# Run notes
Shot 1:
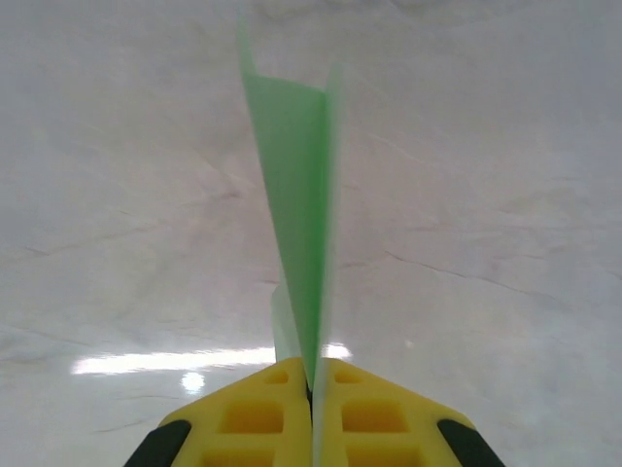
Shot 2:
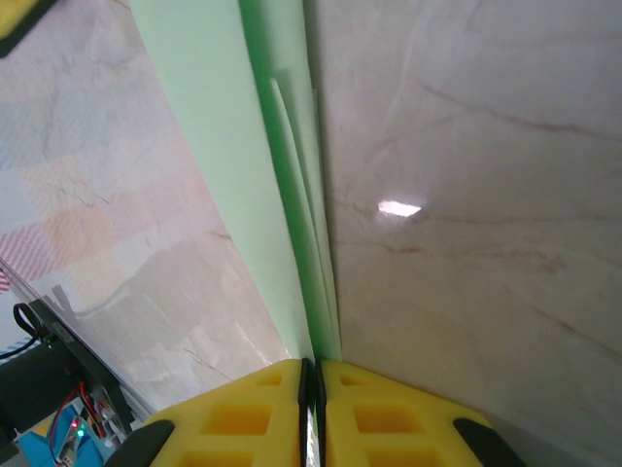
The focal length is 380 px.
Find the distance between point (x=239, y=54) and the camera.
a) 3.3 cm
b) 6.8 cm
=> b
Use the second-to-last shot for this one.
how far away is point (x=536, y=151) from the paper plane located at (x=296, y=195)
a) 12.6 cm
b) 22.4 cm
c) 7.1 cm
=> a
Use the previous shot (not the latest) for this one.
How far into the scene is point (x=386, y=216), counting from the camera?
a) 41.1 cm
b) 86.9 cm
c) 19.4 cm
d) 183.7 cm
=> c
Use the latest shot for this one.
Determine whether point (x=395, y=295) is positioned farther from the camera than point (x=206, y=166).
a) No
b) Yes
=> a
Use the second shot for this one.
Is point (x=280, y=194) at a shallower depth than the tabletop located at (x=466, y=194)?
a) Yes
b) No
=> b
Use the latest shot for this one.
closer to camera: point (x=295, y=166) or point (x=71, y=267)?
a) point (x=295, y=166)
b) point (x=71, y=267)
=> a
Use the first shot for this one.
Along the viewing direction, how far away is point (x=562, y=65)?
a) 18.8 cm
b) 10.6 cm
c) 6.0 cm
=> a
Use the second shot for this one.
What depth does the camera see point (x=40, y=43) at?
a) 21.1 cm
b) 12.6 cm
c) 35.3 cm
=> b
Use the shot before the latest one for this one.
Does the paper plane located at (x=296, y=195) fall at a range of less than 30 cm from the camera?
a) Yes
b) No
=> a
